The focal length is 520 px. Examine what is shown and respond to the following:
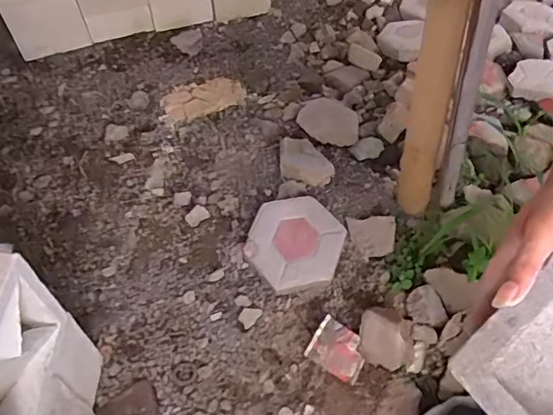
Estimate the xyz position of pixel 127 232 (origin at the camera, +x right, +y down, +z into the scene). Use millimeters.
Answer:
(-332, 50, 1255)

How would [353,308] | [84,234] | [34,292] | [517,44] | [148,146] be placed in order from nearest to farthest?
[34,292] < [353,308] < [84,234] < [148,146] < [517,44]

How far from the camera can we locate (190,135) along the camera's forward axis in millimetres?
1434

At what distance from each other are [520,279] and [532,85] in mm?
1297

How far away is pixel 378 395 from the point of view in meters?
0.999

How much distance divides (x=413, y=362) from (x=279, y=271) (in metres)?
0.317

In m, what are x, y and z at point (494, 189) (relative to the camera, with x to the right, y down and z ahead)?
(0.553, -0.045, 1.259)

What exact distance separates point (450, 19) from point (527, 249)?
0.602 meters

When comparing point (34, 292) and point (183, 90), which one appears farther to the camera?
point (183, 90)

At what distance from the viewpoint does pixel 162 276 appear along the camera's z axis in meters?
1.177

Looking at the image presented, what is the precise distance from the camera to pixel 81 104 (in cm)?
151.0

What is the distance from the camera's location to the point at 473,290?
41.28 inches

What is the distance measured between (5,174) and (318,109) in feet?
2.606

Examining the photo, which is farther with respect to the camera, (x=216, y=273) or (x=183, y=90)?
(x=183, y=90)

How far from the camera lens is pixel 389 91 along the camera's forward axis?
1482 mm

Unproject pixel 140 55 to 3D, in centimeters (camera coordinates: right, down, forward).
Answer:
(-41.7, -47.7, 163.3)

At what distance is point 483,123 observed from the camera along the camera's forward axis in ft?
4.262

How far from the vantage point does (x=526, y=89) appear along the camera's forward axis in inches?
56.44

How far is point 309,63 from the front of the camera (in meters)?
1.638

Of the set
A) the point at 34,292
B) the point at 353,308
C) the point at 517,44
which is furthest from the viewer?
the point at 517,44

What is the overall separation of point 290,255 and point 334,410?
30.3 centimetres

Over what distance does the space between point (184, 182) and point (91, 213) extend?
22.0 cm

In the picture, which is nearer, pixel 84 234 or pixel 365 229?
pixel 365 229
